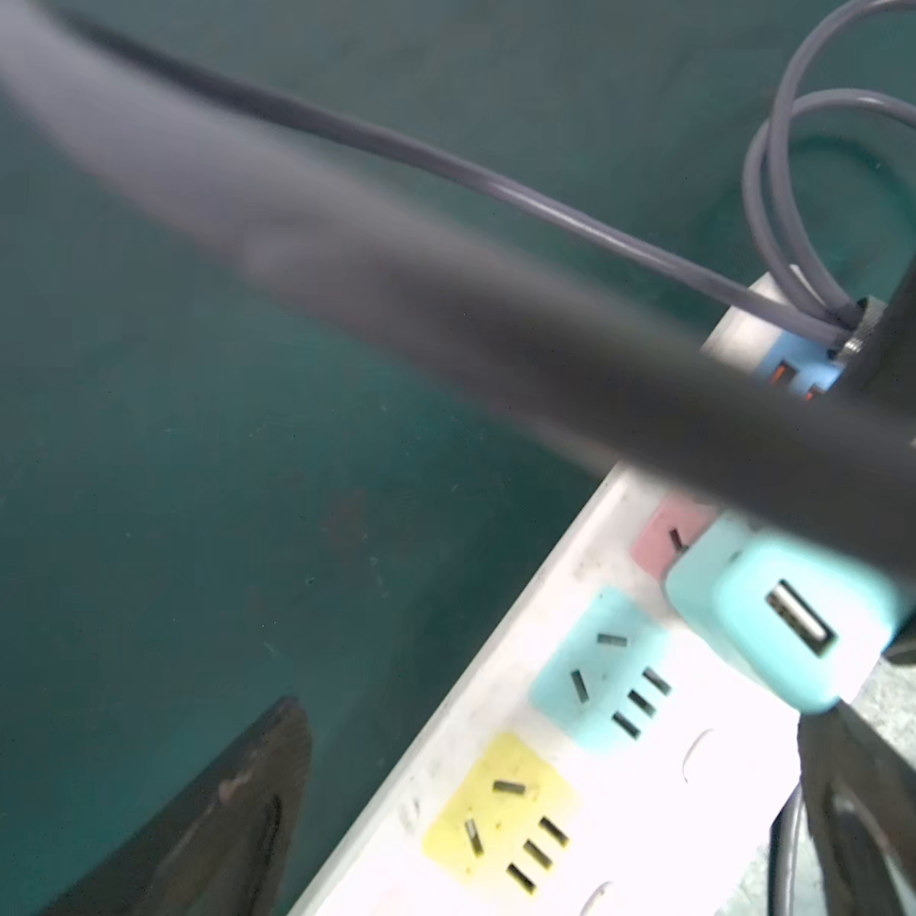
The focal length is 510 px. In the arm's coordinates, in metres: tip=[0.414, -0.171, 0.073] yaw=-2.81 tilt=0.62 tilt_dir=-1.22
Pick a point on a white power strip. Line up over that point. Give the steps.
White power strip: pixel (662, 799)
Spot straight below the gripper: (531, 683)
Offset right in the picture: about 0.031 m
Offset up in the picture: about -0.024 m
Picture right, in the arm's axes = (cos(yaw), sin(yaw)) = (cos(-2.81), sin(-2.81)) = (-0.946, -0.326)
Picture up, in the arm's axes = (-sin(yaw), cos(yaw)) = (0.326, -0.946)
Move = offset right * picture right + offset up * picture up = 0.031 * (-0.946, -0.326) + (-0.024) * (0.326, -0.946) = (-0.037, 0.013) m
Target = tip + move = (0.414, -0.171) + (-0.037, 0.013) = (0.377, -0.158) m
Distance to move = sqrt((-0.037)^2 + 0.013^2) = 0.039 m
Lined up already (within 0.02 m)? 0.039 >= 0.02, so no
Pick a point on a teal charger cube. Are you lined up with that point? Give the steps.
Teal charger cube: pixel (794, 612)
Spot straight below the gripper: (531, 683)
Offset right in the picture: about 0.044 m
Offset up in the picture: about 0.023 m
Picture right, in the arm's axes = (cos(yaw), sin(yaw)) = (cos(-2.81), sin(-2.81)) = (-0.946, -0.326)
Picture up, in the arm's axes = (-sin(yaw), cos(yaw)) = (0.326, -0.946)
Move = offset right * picture right + offset up * picture up = 0.044 * (-0.946, -0.326) + 0.023 * (0.326, -0.946) = (-0.034, -0.036) m
Target = tip + move = (0.414, -0.171) + (-0.034, -0.036) = (0.380, -0.207) m
Distance to move = sqrt((-0.034)^2 + (-0.036)^2) = 0.050 m
Lined up (within 0.02 m)? 0.050 >= 0.02, so no
